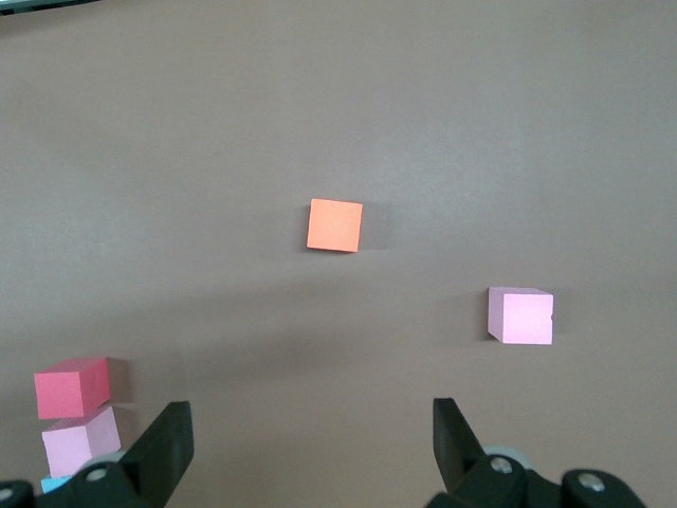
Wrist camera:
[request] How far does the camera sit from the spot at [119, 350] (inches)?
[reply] 22.7 in
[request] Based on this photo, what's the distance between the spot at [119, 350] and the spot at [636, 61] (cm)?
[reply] 80.0 cm
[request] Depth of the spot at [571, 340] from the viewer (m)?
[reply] 0.553 m
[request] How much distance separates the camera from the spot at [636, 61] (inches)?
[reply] 20.8 in
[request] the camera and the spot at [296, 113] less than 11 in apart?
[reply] no
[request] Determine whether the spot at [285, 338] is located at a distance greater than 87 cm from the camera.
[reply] no
